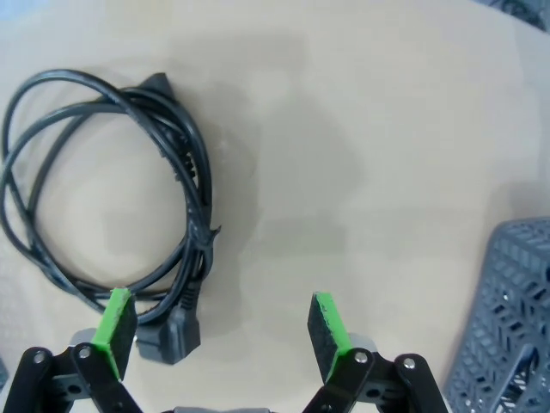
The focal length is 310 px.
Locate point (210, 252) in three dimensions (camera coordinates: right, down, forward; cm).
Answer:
(-3.8, 2.2, 18.1)

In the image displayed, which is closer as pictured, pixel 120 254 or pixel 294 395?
pixel 120 254

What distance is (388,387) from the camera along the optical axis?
0.083 meters

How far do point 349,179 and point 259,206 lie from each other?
5.9 cm

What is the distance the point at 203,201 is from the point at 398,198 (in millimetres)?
124

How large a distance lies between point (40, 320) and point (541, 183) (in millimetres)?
452

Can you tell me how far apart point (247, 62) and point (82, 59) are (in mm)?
109

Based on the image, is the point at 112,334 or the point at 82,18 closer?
the point at 112,334

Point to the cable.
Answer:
[198, 189]

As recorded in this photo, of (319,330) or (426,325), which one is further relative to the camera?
(426,325)

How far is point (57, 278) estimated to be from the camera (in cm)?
18.8

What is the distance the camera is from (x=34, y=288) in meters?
0.199

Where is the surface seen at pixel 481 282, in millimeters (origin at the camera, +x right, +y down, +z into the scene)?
(173, 57, 218)

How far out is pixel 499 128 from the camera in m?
0.185

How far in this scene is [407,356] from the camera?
8.8cm

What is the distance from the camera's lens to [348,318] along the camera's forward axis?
22.0cm

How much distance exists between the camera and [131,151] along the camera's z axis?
0.179 metres

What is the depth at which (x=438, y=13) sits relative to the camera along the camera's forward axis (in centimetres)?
16.0
